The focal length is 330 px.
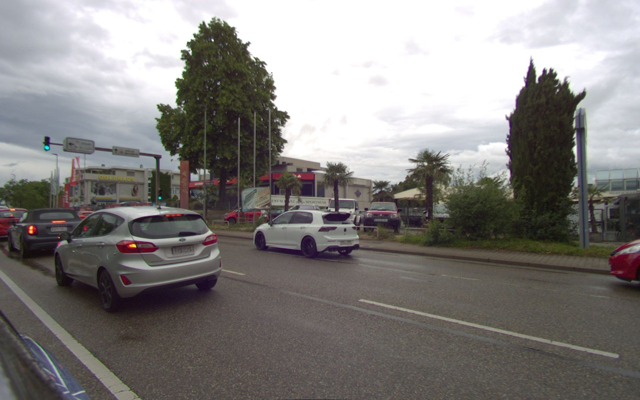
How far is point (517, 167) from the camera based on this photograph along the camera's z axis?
44.2 feet

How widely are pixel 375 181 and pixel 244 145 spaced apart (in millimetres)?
11643

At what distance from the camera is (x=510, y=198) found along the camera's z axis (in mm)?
12371

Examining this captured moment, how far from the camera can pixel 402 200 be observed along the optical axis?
3418 cm

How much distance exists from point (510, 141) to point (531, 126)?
43.1 inches

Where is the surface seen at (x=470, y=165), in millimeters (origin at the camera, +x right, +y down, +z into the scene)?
(6181, -1286, 13195)

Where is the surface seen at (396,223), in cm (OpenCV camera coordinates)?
(397, 116, 1621)

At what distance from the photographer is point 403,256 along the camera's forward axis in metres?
10.8

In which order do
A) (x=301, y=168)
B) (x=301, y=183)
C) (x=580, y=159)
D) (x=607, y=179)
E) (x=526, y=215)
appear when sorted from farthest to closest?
(x=301, y=168), (x=607, y=179), (x=301, y=183), (x=526, y=215), (x=580, y=159)

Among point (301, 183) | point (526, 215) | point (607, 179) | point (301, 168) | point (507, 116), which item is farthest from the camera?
point (301, 168)

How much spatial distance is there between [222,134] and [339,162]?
15.9 m

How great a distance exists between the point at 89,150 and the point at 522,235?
989 inches

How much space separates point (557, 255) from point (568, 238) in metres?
2.72

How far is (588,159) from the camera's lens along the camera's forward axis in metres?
11.2

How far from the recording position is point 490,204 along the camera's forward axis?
11.8 meters

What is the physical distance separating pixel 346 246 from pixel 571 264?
19.6ft

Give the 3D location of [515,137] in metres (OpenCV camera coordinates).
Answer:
(8.33, -2.49, 13.80)

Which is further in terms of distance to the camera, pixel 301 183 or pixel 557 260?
pixel 301 183

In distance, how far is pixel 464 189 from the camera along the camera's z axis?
1276cm

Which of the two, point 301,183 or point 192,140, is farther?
point 192,140

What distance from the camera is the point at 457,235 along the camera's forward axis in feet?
42.7

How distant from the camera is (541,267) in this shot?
8.68m

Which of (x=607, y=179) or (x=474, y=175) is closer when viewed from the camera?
(x=474, y=175)
